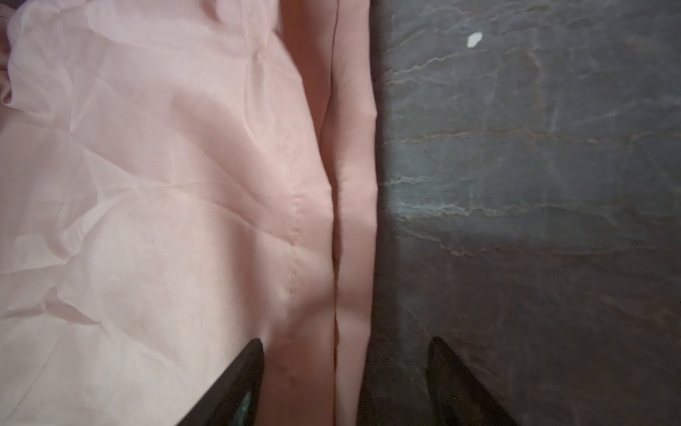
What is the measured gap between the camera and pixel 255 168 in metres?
0.115

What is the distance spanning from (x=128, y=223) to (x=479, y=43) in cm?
18.8

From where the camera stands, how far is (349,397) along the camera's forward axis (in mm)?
106

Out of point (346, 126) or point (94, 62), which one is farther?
point (94, 62)

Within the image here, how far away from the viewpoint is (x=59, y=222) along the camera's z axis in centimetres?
14.5

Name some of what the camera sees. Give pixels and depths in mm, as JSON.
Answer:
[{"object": "pink shorts", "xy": [139, 186], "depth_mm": 129}]

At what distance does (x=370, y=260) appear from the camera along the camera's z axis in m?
0.112

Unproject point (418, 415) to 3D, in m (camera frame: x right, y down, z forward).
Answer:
(0.031, 0.075, 0.102)

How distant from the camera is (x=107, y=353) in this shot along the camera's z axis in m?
0.126

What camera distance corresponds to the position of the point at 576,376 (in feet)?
0.295

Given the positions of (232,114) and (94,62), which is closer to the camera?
(232,114)

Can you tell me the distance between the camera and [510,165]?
10.5cm

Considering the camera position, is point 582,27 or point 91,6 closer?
point 582,27

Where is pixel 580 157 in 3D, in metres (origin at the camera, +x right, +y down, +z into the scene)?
(0.093, -0.020, 0.099)

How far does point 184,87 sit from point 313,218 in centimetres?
9.0

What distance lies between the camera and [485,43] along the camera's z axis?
11.5cm

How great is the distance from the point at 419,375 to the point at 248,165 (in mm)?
110

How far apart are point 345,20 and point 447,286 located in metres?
0.128
